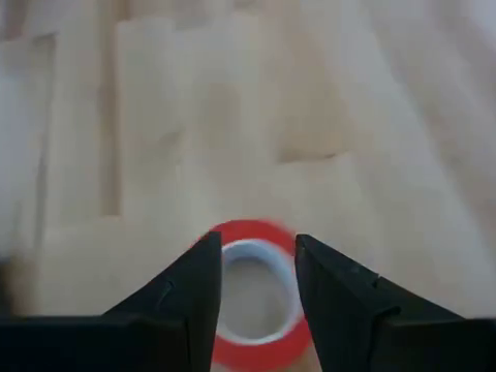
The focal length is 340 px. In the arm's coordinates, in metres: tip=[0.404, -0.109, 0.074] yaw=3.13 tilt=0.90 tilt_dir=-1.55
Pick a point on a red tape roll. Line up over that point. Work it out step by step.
Red tape roll: at (250, 284)
Where the gripper would land: (253, 297)
Error right in the picture ≈ -0.002 m
Error up in the picture ≈ 0.006 m
Picture right, in the arm's axes = (cos(yaw), sin(yaw)) = (cos(3.13), sin(3.13)) = (-1.000, 0.012)
Picture up, in the arm's axes = (-sin(yaw), cos(yaw)) = (-0.012, -1.000)
Move = error right * picture right + error up * picture up = -0.002 * (-1.000, 0.012) + 0.006 * (-0.012, -1.000) = (0.002, -0.006) m
Target = tip + move = (0.404, -0.109) + (0.002, -0.006) = (0.406, -0.115) m
Length of the move = sqrt(0.002^2 + (-0.006)^2) = 0.006 m
Lined up to begin with (within 0.02 m)? 0.006 < 0.02, so yes
